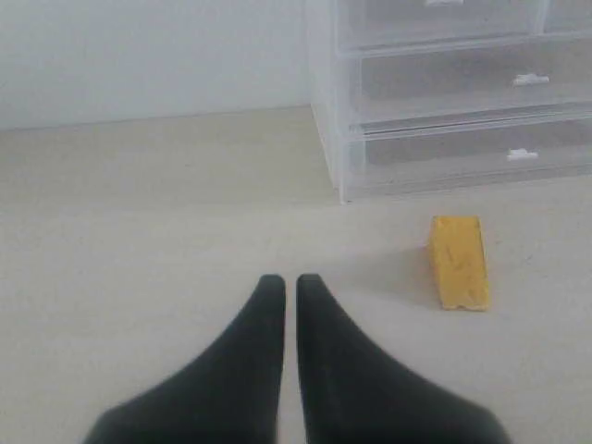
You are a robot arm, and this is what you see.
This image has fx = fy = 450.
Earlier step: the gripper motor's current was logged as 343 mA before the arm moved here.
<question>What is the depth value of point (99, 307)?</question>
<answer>37.9cm</answer>
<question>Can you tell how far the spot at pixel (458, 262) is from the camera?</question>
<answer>35.1cm</answer>
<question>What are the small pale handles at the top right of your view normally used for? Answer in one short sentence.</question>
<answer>They are normally used for pulling drawers open.</answer>
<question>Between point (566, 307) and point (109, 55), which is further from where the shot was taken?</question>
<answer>point (109, 55)</answer>
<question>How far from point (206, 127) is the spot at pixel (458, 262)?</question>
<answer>42.2cm</answer>
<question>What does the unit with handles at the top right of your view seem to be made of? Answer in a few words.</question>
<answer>Perhaps painted wood or plastic</answer>
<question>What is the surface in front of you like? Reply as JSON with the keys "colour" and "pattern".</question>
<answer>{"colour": "pale beige", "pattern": "plain"}</answer>
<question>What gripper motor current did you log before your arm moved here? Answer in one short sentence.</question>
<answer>The gripper motor current was logged as 343 mA.</answer>
